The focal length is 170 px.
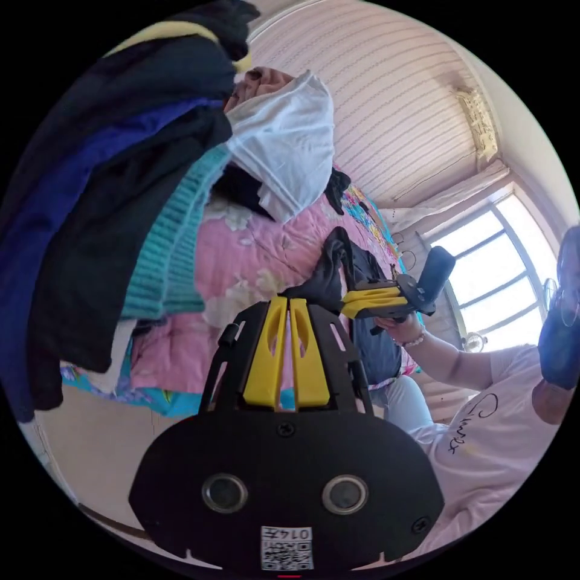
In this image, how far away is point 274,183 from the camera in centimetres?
27.6

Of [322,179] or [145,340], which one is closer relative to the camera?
[145,340]

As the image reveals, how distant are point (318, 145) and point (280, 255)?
0.882ft

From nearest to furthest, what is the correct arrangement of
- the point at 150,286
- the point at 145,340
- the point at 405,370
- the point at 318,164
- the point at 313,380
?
the point at 313,380, the point at 150,286, the point at 145,340, the point at 318,164, the point at 405,370

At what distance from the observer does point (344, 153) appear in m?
1.50

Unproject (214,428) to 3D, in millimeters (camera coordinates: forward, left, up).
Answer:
(43, 27, -44)

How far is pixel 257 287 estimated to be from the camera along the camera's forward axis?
29.6 centimetres

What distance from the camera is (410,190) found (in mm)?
1788

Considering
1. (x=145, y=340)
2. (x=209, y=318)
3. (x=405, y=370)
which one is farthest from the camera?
(x=405, y=370)

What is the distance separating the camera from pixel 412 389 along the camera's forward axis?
26.10 inches

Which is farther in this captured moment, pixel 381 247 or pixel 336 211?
pixel 381 247

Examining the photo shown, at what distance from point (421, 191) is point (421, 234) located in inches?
25.42

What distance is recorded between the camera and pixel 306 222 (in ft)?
1.65

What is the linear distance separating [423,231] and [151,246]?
2.86m

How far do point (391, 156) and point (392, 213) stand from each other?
0.78m

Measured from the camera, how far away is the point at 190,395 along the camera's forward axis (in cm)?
19.5

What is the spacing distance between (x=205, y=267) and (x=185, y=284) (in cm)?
8.9

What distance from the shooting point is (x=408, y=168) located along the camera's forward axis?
1533mm

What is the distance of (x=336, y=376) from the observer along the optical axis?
68 mm

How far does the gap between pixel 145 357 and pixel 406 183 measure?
285.2cm

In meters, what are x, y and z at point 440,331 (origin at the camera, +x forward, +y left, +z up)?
(1.559, -1.766, -0.428)

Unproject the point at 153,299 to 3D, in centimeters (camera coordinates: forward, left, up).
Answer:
(10.6, 11.0, -0.3)

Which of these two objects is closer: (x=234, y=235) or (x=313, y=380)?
(x=313, y=380)
